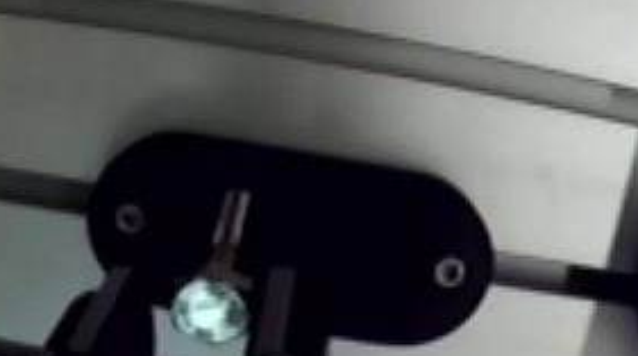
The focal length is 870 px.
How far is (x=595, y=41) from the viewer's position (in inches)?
8.49

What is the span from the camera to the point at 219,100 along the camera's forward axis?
0.721 ft

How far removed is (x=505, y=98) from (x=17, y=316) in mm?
145

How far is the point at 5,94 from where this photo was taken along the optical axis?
219mm

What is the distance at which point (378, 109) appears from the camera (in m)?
0.22

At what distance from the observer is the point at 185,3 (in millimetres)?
219

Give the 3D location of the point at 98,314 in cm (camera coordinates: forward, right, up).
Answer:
(15.3, -4.0, -2.4)

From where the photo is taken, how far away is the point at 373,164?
221 mm

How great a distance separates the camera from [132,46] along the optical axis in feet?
0.71

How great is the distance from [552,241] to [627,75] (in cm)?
4.9

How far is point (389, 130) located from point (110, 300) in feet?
0.30

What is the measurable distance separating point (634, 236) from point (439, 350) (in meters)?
0.06

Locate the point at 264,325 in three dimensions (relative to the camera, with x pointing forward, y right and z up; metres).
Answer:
(0.150, -0.010, -0.026)

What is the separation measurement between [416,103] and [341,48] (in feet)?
0.08

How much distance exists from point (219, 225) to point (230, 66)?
43 millimetres

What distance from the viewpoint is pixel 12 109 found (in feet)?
0.72

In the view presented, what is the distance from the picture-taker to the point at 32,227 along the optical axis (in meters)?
0.23

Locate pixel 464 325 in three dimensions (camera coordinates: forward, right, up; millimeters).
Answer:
(232, 39, -40)
